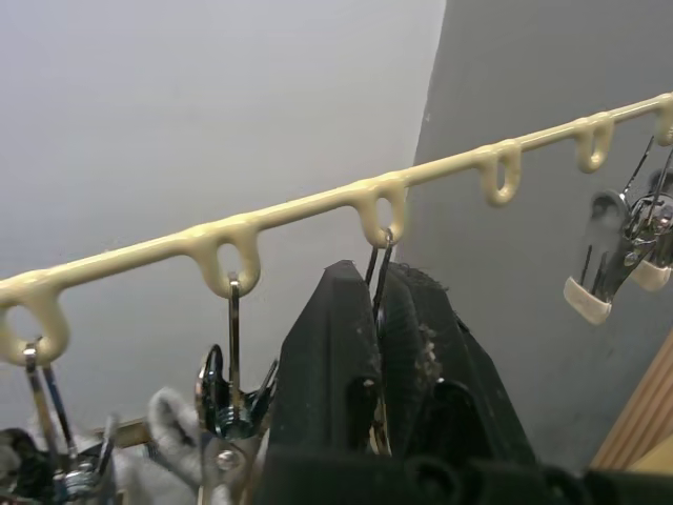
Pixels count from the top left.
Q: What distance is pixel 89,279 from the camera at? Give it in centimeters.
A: It's about 10.0 centimeters away.
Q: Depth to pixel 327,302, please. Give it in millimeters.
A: Somewhere near 79 millimeters.
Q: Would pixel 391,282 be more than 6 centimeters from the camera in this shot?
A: yes
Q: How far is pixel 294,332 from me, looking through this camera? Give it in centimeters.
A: It's roughly 7.3 centimeters from the lens.
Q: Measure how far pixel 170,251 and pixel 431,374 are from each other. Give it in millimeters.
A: approx 68 millimeters
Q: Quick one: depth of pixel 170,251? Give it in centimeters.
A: Depth: 10.0 centimeters.
